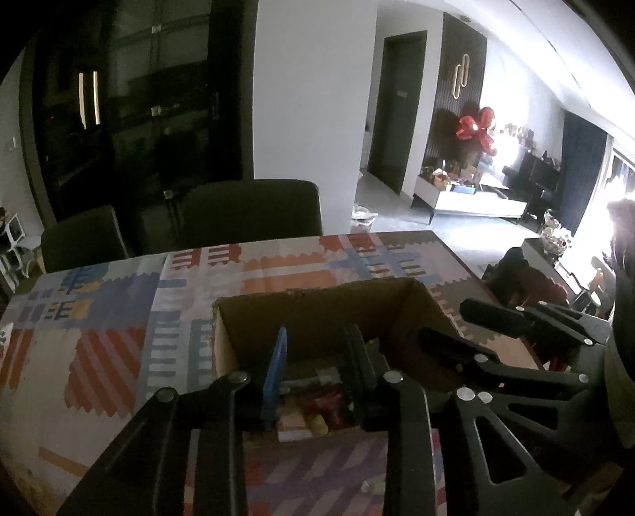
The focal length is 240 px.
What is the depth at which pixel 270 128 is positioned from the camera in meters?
1.048

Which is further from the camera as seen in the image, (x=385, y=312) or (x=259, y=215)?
(x=259, y=215)

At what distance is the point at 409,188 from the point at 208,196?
2477 millimetres

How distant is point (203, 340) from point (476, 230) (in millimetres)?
2790

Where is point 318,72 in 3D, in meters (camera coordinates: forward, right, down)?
(0.898, 0.019, -0.956)

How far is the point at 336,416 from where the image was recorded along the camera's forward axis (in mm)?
262

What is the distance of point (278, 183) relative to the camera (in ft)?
1.973

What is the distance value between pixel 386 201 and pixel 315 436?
2.733 m

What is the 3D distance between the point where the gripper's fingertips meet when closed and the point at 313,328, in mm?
166

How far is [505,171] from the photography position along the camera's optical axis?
2.381 metres

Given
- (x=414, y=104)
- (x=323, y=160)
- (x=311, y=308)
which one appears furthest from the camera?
(x=414, y=104)

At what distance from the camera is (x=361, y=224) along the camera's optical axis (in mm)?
1698

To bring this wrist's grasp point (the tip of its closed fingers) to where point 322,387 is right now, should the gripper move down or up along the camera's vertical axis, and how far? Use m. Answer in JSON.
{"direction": "down", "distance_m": 0.123}

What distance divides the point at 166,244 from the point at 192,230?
104.2cm

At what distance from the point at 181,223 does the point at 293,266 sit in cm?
117.3

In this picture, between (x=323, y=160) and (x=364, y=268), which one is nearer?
(x=364, y=268)

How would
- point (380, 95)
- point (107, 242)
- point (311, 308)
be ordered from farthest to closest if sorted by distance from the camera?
point (380, 95), point (107, 242), point (311, 308)

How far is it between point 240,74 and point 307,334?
1169 mm

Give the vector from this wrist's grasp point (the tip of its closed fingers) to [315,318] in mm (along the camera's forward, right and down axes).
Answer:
(150, 1, 22)

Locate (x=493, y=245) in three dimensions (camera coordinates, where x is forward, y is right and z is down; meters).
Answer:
(2.070, 1.893, -0.265)

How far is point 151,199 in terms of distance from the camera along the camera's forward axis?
1.179 m

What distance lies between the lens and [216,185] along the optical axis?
0.581m

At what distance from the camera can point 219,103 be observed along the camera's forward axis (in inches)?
37.12

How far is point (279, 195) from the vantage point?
0.603m

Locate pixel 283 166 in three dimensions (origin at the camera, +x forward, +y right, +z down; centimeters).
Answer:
(120.3, -16.7, -55.0)

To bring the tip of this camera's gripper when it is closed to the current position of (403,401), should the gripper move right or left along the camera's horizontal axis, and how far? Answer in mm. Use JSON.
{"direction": "right", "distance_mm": 26}

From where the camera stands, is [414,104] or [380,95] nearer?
[414,104]
